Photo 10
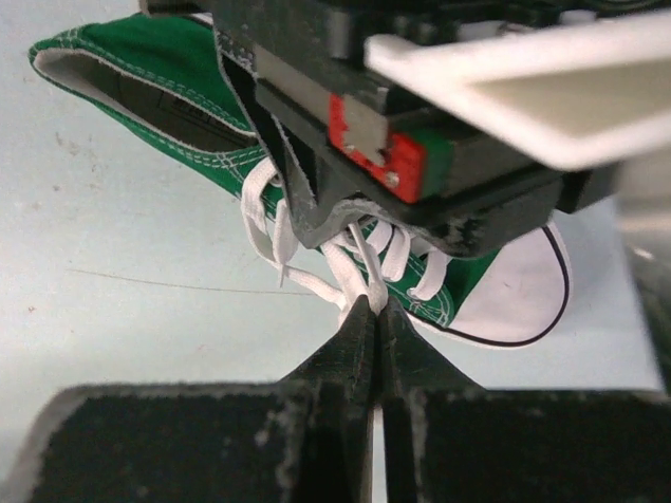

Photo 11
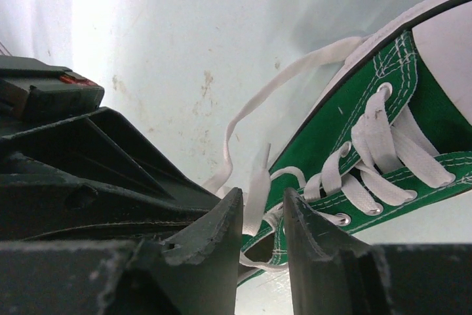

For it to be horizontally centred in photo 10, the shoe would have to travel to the right.
